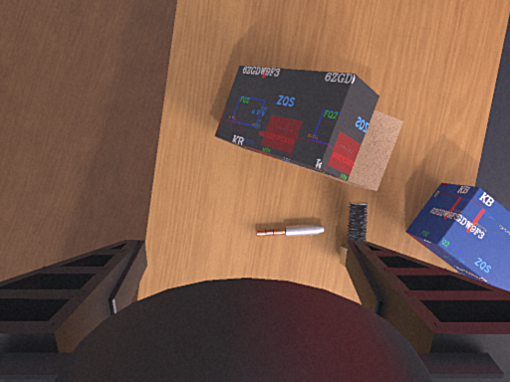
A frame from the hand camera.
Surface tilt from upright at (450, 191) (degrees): 0
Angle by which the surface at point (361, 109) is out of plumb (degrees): 51
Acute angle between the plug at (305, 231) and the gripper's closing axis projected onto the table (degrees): 3
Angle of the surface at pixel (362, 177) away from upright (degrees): 90
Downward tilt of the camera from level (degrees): 83
